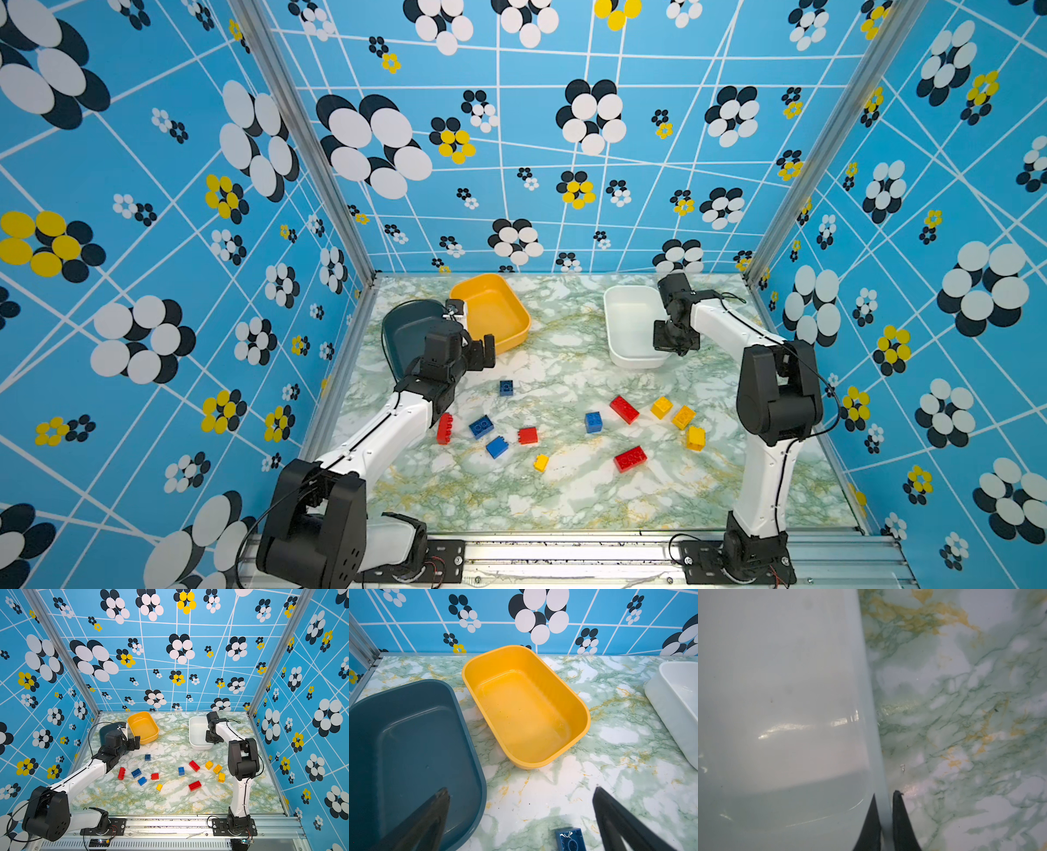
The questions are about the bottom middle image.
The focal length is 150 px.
The gripper needs to line up with the lone blue brick at pixel (570, 839); what side-to-side move does that take, in cm? Answer in a sentence.
Compared with the fingertips, the lone blue brick at pixel (570, 839) sits off to the side by 6.8 cm to the right.
Tell me whether the hand should shift up or down, as the wrist camera sees it, to point at the lone blue brick at pixel (570, 839). Answer in a sentence.
In the wrist camera frame, the gripper points at the lone blue brick at pixel (570, 839) by going down.
Project the fingertip-to-lone blue brick at pixel (570, 839) vector onto the approach axis: how long is it, in cm? Answer in a sentence.
For the fingertips to be even with the lone blue brick at pixel (570, 839), the arm must advance 4.0 cm.
